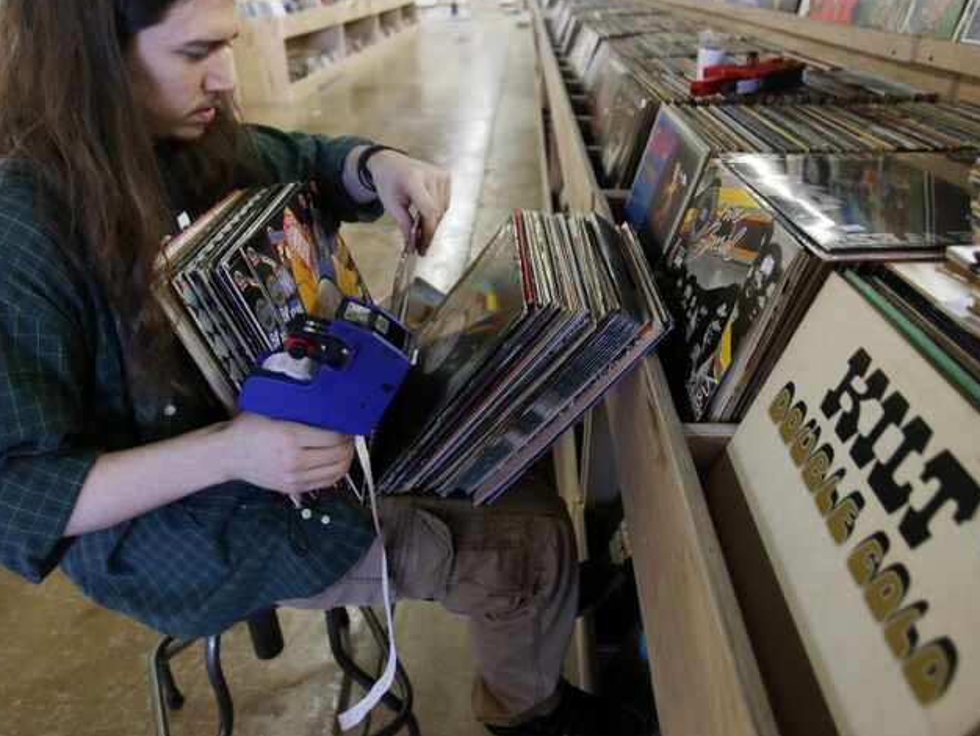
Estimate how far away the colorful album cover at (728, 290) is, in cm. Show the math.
Edge pixels: (772, 211), (680, 406)
Real size ≈ 26.7 cm
Apparent size = sqrt((772 - 680)^2 + (406 - 211)^2) = 216 px
Focal length ≈ 630 px
Distance from the camera = focal length * real size / apparent size = 630 * 26.7 / 216 = 77.9 cm
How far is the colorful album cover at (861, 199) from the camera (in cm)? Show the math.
Edge pixels: (727, 169), (968, 169)
Real size ≈ 28.8 cm
Apparent size = 968 - 727 = 241 px
Distance from the camera = focal length * real size / apparent size = 630 * 28.8 / 241 = 75.3 cm
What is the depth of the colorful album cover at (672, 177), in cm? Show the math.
Edge pixels: (694, 121), (646, 250)
Real size ≈ 24.1 cm
Apparent size = sqrt((694 - 646)^2 + (250 - 121)^2) = 138 px
Distance from the camera = focal length * real size / apparent size = 630 * 24.1 / 138 = 110.0 cm
